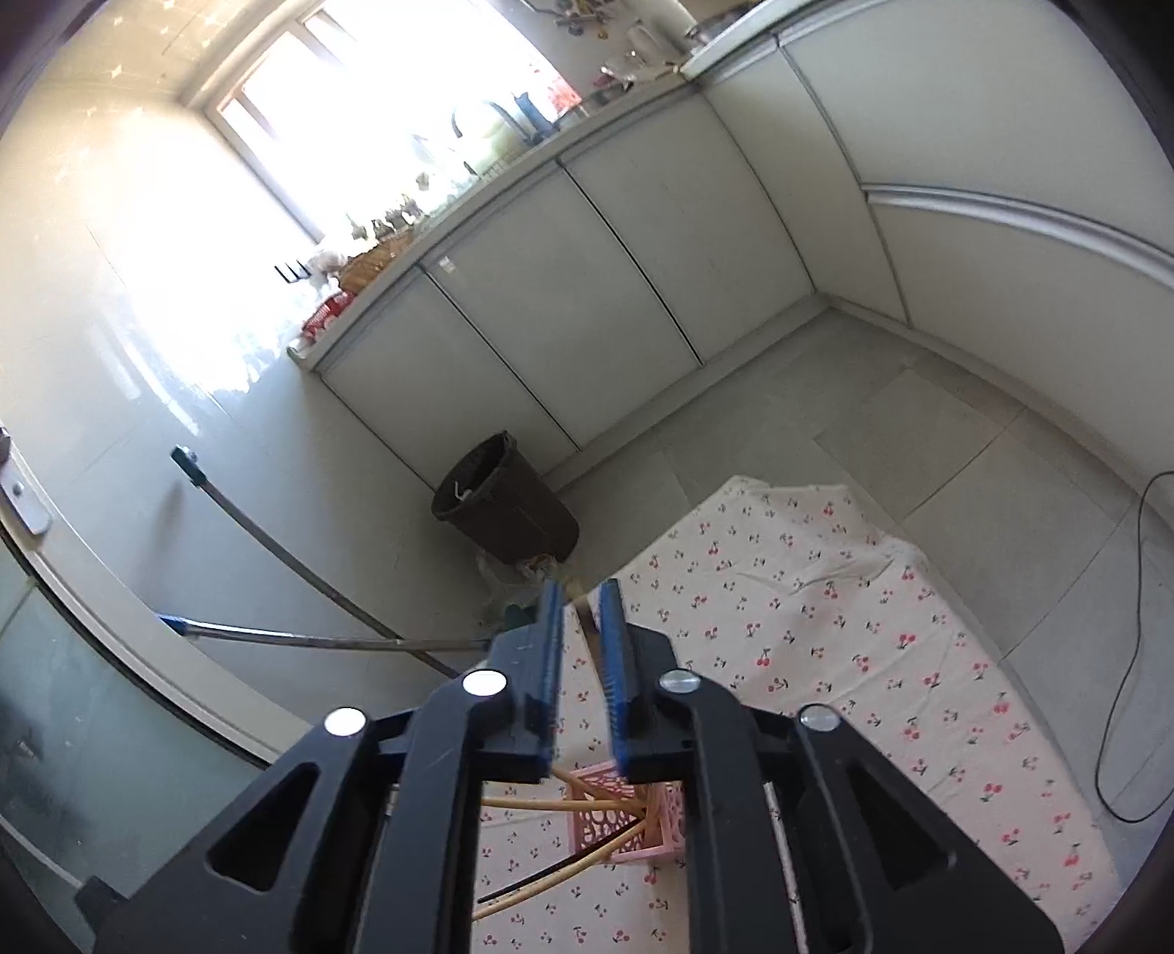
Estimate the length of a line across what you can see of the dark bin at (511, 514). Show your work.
Physical size ~ 21.1 cm
Opposite edges: (472, 540), (545, 484)
Size in the image = sqrt((545 - 472)**2 + (540 - 484)**2) = 92 px
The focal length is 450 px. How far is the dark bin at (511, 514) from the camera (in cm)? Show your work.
Distance = focal length * physical size / size in the image = 450 * 21.1 / 92 = 103.2 cm
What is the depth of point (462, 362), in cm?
106.9
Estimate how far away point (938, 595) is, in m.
0.287
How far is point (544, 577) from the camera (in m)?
0.994
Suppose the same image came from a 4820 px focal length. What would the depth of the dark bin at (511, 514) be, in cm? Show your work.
Distance = focal length * physical size / size in the image = 4820 * 21.1 / 92 = 1105.5 cm
